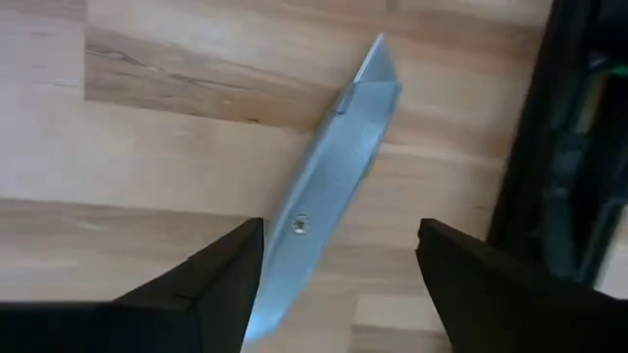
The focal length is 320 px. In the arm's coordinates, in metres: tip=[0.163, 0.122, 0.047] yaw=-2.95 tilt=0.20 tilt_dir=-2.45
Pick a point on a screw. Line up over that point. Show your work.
Screw: pixel (299, 222)
Where the gripper would land: (318, 191)
Gap right in the picture ≈ -0.009 m
Gap up in the picture ≈ -0.015 m
Picture right, in the arm's axes = (cos(yaw), sin(yaw)) = (cos(-2.95), sin(-2.95)) = (-0.982, -0.190)
Picture up, in the arm's axes = (-sin(yaw), cos(yaw)) = (0.190, -0.982)
Move = gap right × picture right + gap up × picture up = -0.009 × (-0.982, -0.190) + (-0.015) × (0.190, -0.982) = (0.006, 0.016) m
New position = tip + move = (0.163, 0.122) + (0.006, 0.016) = (0.169, 0.138) m
Length of the move = √(0.006² + 0.016²) = 0.017 m
Already lined up (within 0.02 m)? 0.017 < 0.02, so yes
